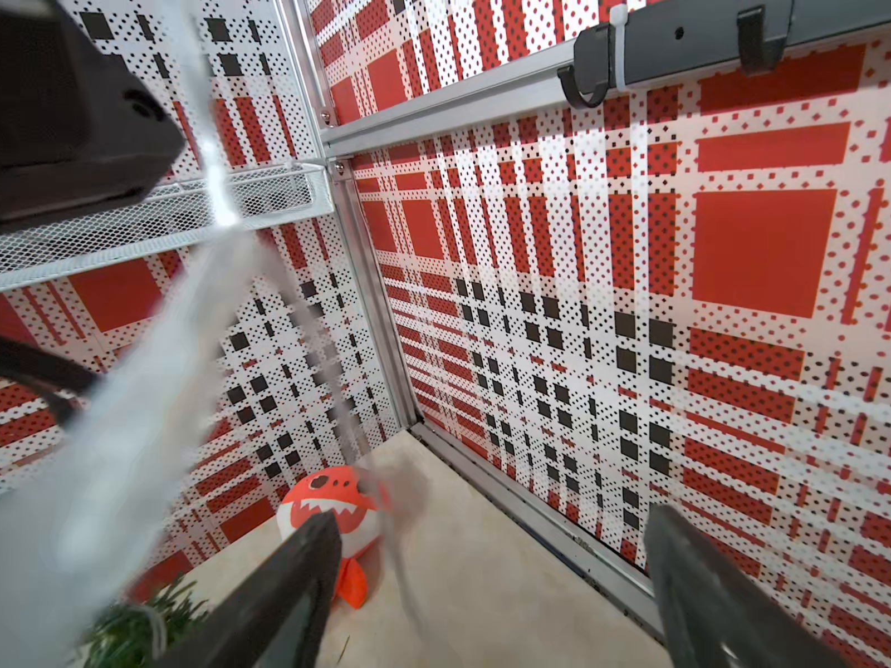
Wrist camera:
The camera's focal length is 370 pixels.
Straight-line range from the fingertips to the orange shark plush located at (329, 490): 43 cm.
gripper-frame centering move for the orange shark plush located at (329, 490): 19 cm left, then 28 cm down.
